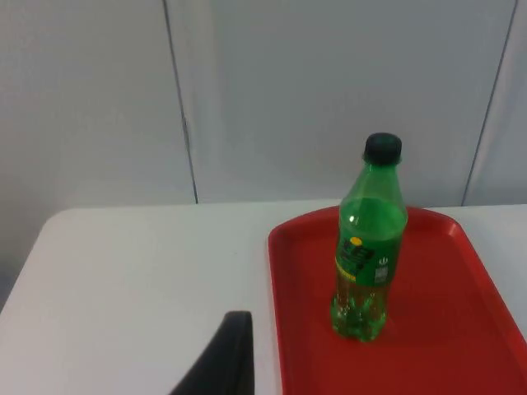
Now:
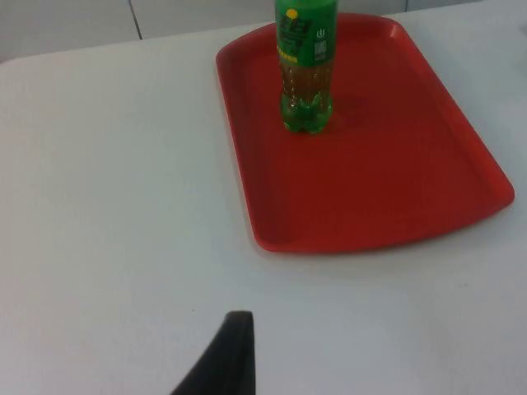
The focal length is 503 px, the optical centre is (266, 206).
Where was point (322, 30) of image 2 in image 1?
[385, 258]
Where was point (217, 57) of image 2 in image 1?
[270, 236]
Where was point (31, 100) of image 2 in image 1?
[82, 259]
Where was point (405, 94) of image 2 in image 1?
[463, 306]
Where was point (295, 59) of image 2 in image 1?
[353, 278]
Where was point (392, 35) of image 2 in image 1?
[450, 234]
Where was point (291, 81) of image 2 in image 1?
[347, 293]
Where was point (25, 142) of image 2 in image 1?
[69, 309]
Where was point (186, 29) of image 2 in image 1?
[243, 197]
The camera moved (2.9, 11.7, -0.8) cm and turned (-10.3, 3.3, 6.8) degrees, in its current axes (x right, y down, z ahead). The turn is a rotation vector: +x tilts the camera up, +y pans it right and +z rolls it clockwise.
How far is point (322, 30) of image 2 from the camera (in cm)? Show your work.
In image 1: (385, 258)
Lens distortion: small
Corrected for the turn = (385, 258) rotated by (10.3, -3.3, -6.8) degrees = (355, 155)
Shift in y = 155 − 30 = 125 px
Pixels from centre = 155 − 206 = -51 px
Depth = (focal length × move down − pixels from centre × move ahead) ÷ shift = (503 × 11.7 − (-51) × (-0.8)) ÷ 125 = (5885.1 − 40.8) ÷ 125 = 5844.3 ÷ 125 = 46.8 cm
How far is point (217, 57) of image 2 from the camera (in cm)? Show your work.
In image 1: (270, 236)
Lens distortion: small
Corrected for the turn = (270, 236) rotated by (10.3, -3.3, -6.8) degrees = (239, 146)
Shift in y = 146 − 57 = 89 px
Pixels from centre = 146 − 206 = -60 px
Depth = (focal length × move down − pixels from centre × move ahead) ÷ shift = (503 × 11.7 − (-60) × (-0.8)) ÷ 89 = (5885.1 − 48) ÷ 89 = 5837.1 ÷ 89 = 65.6 cm
